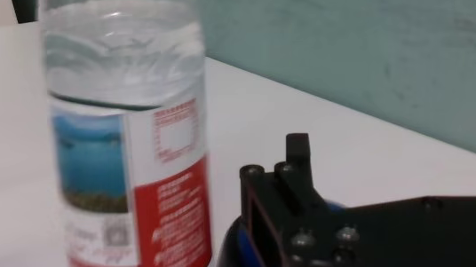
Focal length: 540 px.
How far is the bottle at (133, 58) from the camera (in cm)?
20.5
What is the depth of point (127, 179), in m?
0.21
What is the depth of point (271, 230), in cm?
12.4
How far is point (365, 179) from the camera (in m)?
0.39
